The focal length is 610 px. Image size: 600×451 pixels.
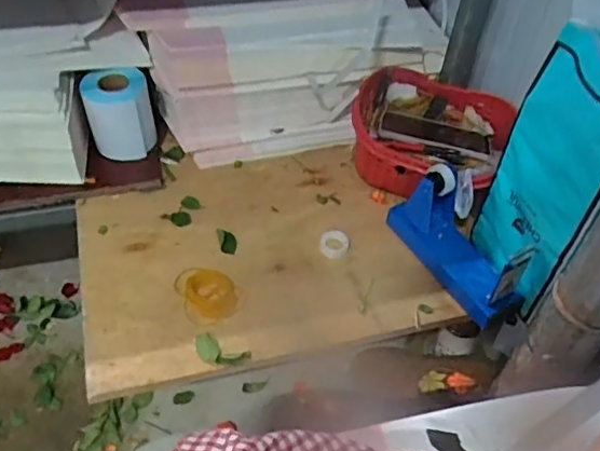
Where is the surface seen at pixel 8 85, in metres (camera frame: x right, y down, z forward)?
(-0.366, -0.175, 0.769)

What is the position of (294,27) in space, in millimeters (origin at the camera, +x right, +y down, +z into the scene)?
(-8, -267, 822)

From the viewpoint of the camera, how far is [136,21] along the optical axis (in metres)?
0.850

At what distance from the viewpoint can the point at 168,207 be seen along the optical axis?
2.741 ft

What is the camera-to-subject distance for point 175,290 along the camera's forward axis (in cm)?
76.0

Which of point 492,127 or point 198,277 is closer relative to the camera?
point 198,277

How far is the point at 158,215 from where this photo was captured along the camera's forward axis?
2.706 ft

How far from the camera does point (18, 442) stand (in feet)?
3.028

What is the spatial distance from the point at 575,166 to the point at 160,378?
0.495m

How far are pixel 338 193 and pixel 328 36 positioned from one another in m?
0.218

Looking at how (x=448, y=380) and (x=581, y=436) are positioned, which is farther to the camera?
(x=448, y=380)

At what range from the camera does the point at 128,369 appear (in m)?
0.679

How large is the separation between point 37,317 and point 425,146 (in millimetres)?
728

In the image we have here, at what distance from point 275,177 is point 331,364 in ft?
1.053

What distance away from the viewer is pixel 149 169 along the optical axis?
2.907ft

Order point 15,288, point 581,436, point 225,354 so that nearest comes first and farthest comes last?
point 581,436
point 225,354
point 15,288

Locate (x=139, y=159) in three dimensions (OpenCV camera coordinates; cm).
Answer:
(-23.0, -9.5, 88.0)

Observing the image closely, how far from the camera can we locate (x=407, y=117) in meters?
0.897

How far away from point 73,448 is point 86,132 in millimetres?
475

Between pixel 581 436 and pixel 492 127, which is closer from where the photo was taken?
pixel 581 436

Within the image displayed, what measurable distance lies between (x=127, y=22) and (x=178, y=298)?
39.7cm

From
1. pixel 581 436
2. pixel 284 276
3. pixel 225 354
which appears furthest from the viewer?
pixel 284 276

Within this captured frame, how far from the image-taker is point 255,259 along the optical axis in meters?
0.808
